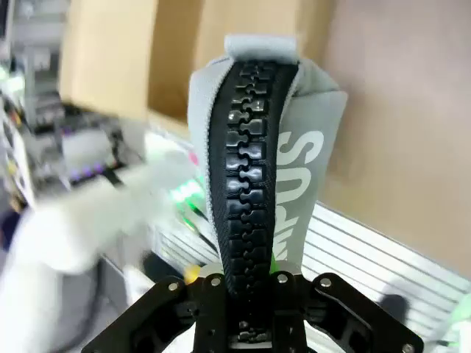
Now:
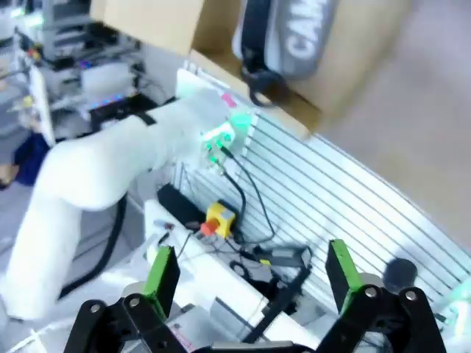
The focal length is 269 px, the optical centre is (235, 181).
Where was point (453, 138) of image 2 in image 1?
[414, 157]
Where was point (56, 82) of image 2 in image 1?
[38, 149]
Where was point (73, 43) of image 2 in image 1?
[54, 111]
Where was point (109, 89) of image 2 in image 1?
[89, 157]
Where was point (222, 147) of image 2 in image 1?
[195, 208]
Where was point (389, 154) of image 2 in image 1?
[350, 188]
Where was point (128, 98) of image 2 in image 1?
[108, 166]
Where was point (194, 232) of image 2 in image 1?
hidden
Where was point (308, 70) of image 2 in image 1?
hidden
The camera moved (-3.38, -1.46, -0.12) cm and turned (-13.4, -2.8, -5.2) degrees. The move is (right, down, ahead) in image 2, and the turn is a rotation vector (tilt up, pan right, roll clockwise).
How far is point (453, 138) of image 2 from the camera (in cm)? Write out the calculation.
In image 1: (414, 157)
Lens distortion: too large to triangulate
Depth ≈ 22.4 cm
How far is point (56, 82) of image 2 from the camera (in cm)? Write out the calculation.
In image 1: (38, 149)
Lens distortion: too large to triangulate
Depth ≈ 166.6 cm
